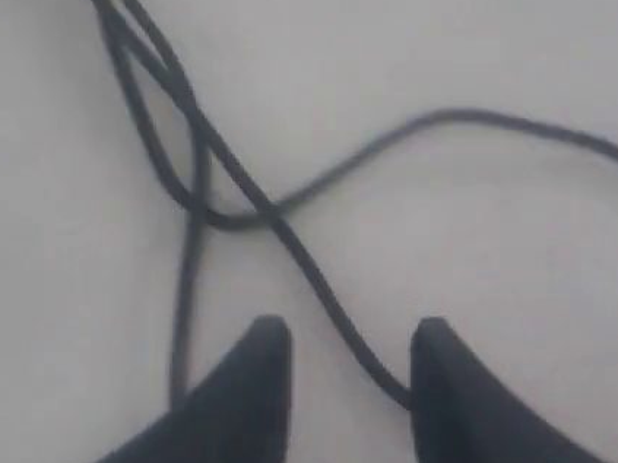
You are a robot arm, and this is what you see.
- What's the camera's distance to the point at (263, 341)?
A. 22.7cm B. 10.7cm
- B
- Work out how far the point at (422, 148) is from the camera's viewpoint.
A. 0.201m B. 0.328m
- B
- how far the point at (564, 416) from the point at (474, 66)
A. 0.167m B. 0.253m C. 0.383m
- A
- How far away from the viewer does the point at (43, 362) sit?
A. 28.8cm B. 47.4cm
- A
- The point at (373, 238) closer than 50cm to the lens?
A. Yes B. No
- A
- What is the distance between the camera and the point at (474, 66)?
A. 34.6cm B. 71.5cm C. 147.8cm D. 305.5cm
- A
